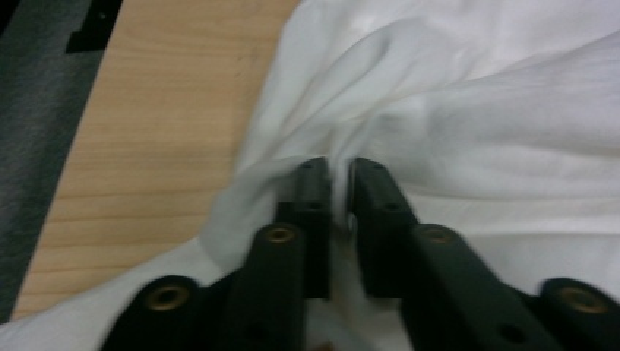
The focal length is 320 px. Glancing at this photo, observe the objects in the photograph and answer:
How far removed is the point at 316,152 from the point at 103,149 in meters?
0.102

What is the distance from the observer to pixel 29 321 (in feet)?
0.383

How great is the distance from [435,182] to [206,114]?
0.106 metres

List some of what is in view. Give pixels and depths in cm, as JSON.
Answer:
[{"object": "skirt", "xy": [474, 110], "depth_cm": 12.5}]

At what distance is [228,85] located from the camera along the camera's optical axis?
15.7 centimetres

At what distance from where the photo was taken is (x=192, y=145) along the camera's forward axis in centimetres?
14.4

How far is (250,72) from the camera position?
160 mm

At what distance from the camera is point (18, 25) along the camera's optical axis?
1.190 m

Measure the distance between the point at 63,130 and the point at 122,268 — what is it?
3.554 feet

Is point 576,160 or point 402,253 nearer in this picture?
point 402,253

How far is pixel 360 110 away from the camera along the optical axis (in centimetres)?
13.5

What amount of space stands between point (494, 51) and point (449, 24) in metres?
0.027

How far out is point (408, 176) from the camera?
0.121 meters

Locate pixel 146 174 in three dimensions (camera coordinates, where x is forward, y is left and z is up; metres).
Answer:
(0.140, 0.072, 0.000)

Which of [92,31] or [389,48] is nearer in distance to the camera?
[389,48]

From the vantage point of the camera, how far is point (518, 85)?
0.431ft

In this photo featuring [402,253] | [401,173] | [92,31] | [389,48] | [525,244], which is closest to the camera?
[402,253]

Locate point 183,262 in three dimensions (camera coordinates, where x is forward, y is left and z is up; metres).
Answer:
(0.104, 0.041, -0.028)
